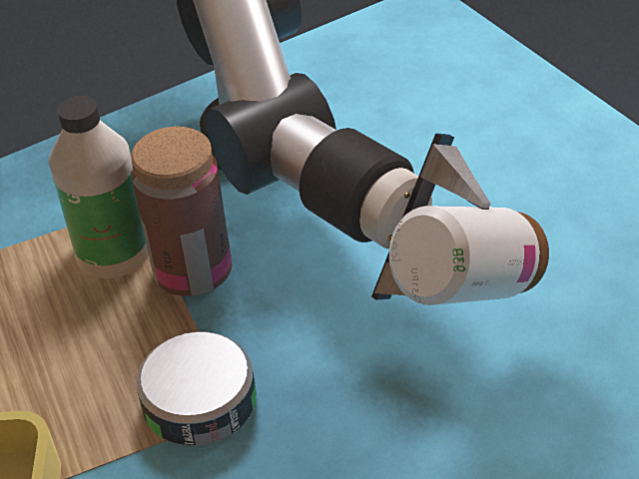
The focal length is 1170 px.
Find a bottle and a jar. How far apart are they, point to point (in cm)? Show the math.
Bottle: pixel (97, 192), depth ≈ 90.3 cm
Jar: pixel (182, 211), depth ≈ 87.6 cm
Offset in the image plane ≈ 7.0 cm
Depth offset = 90.3 - 87.6 = 2.7 cm
Total distance = sqrt(offset in the image plane^2 + depth offset^2) = sqrt(7.0^2 + 2.7^2) = 7.5 cm
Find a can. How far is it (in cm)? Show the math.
Position in the image: (197, 388)
Edges: (139, 398), (253, 379)
Span in pixels = sqrt((253 - 139)^2 + (398 - 379)^2) = 116 px
Physical span ≈ 8.2 cm
Depth = focal length * physical span / span in pixels = 1170 * 8.2 / 116 = 82.7 cm
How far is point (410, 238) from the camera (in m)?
0.77
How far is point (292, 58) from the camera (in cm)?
118.2
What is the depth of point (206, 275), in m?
0.93
